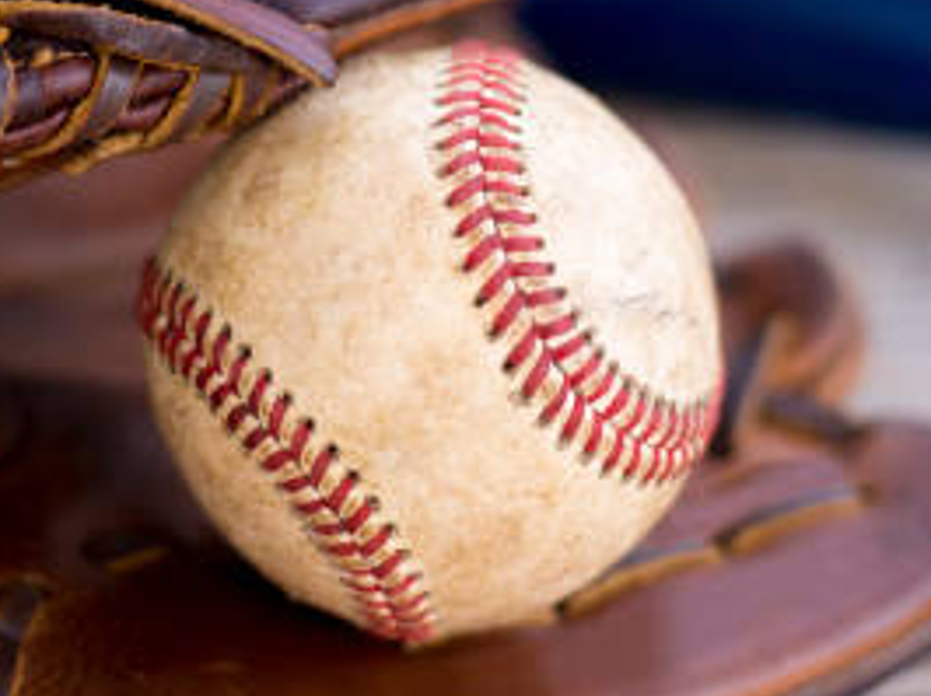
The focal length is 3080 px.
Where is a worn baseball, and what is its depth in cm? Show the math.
Position in the image: (432, 344)
Edge pixels: (369, 631), (509, 50)
Size in the image = sqrt((509 - 369)^2 + (631 - 50)^2) = 598 px
True size: about 7.4 cm
Distance = focal length * true size / size in the image = 3080 * 7.4 / 598 = 38.1 cm
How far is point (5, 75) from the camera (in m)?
0.357
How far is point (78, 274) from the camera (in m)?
0.490
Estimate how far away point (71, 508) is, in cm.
41.8
